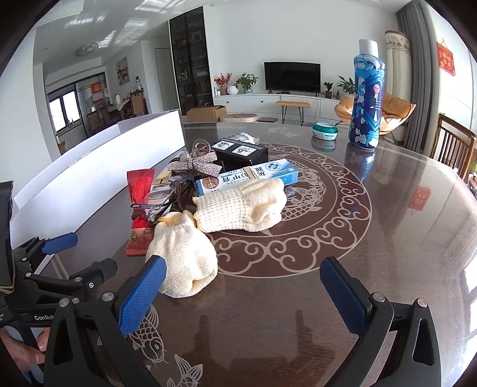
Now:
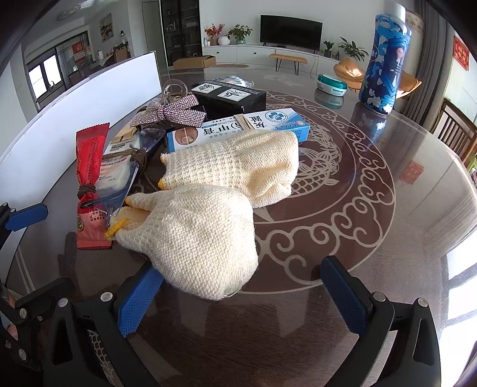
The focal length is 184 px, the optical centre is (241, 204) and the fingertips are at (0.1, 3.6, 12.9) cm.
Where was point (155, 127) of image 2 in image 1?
[186, 173]
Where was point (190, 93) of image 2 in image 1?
[212, 151]
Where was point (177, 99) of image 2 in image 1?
[202, 154]
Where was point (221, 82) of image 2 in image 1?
[233, 140]
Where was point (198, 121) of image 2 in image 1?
[218, 172]
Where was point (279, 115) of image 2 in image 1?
[275, 165]
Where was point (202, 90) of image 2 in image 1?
[220, 147]
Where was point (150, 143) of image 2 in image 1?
[183, 186]
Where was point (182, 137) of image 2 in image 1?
[208, 184]
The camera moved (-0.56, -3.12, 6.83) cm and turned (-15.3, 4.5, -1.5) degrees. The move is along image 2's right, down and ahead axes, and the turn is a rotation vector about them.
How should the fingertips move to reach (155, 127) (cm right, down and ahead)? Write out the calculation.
In image 1: (186, 173)
Lens distortion: too large to triangulate
Depth ≈ 17.3 cm
Right of the camera ≈ -9.5 cm
Down from the camera ≈ -8.5 cm
Offset = (right, down, depth) − fingertips = (-9.5, -8.5, 17.3) − (0.1, 3.6, 12.9) = (-9.6, -12.1, 4.4) cm
Between the fingers? no
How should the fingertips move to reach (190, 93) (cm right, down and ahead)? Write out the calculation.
In image 1: (212, 151)
Lens distortion: too large to triangulate
Depth ≈ 17.1 cm
Right of the camera ≈ -5.7 cm
Down from the camera ≈ -12.3 cm
Offset = (right, down, depth) − fingertips = (-5.7, -12.3, 17.1) − (0.1, 3.6, 12.9) = (-5.8, -15.9, 4.2) cm
Between the fingers? no
